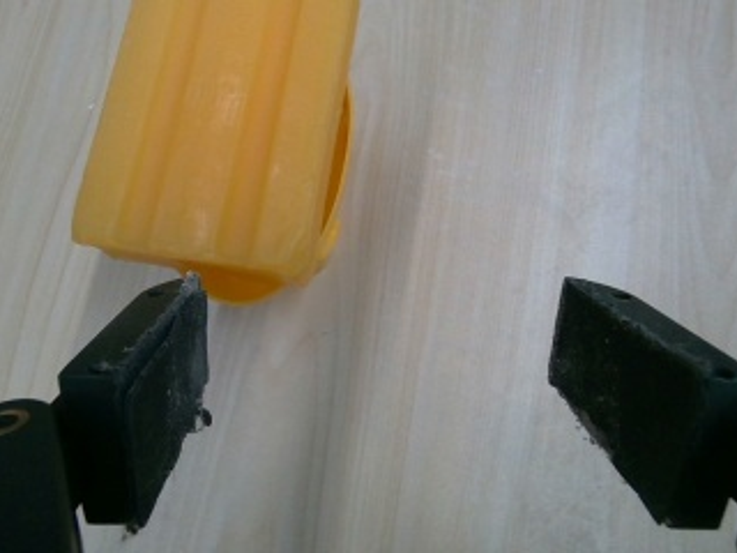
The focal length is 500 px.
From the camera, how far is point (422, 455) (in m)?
0.21

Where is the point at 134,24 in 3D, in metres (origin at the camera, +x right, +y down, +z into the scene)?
(-0.073, -0.078, 0.150)

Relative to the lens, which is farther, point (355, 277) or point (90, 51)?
point (90, 51)

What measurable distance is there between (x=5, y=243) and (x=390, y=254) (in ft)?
0.61

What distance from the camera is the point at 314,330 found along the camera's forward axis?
21.9 cm

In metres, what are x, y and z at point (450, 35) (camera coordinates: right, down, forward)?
(0.040, -0.118, 0.246)

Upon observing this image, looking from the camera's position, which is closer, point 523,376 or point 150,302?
point 150,302

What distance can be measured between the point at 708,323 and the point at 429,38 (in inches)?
7.05

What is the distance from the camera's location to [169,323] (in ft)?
0.25

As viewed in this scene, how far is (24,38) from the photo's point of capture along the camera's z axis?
25.1 centimetres

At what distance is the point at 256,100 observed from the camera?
144mm

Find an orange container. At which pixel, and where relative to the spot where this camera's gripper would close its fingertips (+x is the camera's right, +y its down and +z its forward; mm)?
(219, 127), offset (-45, -51, 29)

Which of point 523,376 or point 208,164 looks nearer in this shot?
point 208,164

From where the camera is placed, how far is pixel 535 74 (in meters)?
0.24

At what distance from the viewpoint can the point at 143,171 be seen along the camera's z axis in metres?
0.14

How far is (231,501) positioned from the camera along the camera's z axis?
205 millimetres

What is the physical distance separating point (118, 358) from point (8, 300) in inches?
8.26

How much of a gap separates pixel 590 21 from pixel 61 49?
267mm
